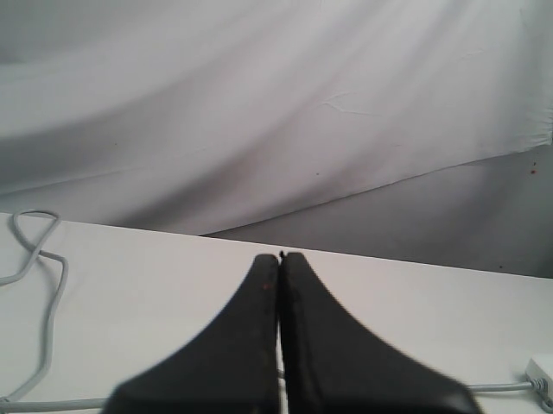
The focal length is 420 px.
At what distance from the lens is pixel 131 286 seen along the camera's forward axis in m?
0.532

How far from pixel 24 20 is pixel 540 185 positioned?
1.140m

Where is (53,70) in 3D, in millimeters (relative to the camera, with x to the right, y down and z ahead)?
(-393, -209, 761)

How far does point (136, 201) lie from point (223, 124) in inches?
9.35

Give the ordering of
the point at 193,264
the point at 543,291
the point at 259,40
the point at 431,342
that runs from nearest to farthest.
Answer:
the point at 431,342 < the point at 193,264 < the point at 543,291 < the point at 259,40

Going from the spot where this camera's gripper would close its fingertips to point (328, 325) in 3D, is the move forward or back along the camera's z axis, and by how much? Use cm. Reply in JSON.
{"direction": "back", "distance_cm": 4.2}

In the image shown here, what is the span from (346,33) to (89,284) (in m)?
0.675

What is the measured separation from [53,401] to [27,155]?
0.572m

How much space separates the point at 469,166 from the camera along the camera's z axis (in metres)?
1.008

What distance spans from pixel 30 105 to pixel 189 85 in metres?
0.282

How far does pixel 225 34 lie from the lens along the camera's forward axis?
81.5 cm

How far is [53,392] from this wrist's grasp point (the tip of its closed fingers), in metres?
0.340

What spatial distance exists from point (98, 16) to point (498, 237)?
3.356 feet

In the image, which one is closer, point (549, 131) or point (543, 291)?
point (543, 291)

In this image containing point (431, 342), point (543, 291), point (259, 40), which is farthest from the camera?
point (259, 40)

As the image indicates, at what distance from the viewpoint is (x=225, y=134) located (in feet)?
2.889

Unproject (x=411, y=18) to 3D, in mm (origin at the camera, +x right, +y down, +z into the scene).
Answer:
(283, -352, 891)

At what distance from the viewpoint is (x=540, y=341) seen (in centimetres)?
55.8

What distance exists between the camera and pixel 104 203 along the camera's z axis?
860 millimetres

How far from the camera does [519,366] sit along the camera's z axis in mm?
500

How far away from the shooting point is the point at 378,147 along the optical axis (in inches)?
38.22

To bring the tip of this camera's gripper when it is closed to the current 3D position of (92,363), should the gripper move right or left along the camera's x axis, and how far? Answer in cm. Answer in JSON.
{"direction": "left", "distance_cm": 17.3}

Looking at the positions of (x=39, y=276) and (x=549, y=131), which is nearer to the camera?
(x=39, y=276)

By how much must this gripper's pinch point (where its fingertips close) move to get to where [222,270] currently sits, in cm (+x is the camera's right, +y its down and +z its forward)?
(-7.6, 8.6, 48.5)

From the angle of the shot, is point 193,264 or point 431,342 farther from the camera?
point 193,264

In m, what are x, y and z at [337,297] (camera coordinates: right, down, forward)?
(0.086, 0.152, 0.588)

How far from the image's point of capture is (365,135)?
0.956 m
